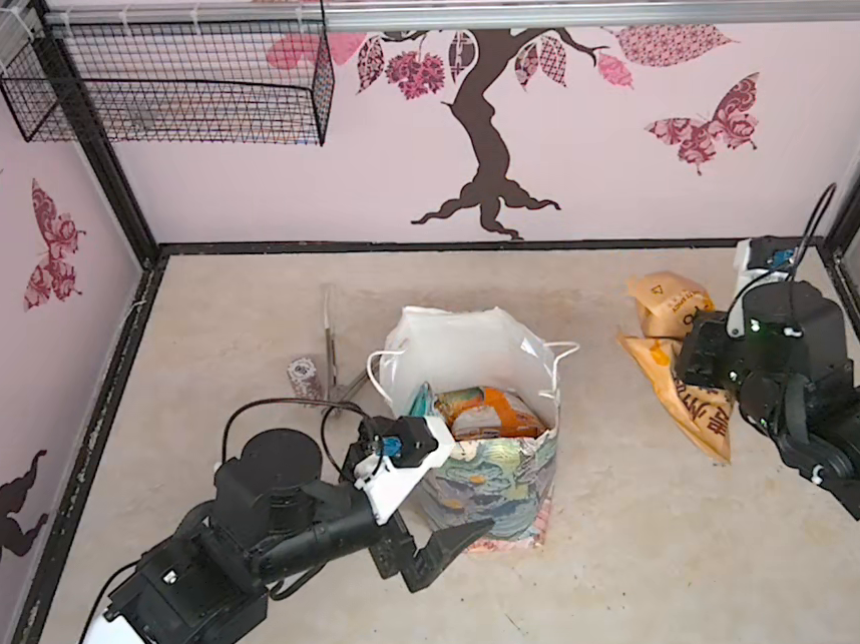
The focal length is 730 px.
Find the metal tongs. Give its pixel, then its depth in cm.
(329, 340), 109.4 cm
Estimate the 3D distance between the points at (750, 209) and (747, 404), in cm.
73.5
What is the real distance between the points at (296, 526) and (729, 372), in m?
0.38
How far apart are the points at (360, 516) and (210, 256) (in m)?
0.80
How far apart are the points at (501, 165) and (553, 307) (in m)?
0.24
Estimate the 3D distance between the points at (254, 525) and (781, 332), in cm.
40.1
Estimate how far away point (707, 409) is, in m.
0.71
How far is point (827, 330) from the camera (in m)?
0.52
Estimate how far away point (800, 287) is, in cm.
56.0
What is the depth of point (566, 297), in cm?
116.6
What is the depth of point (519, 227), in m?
1.26
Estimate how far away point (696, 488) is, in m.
0.96
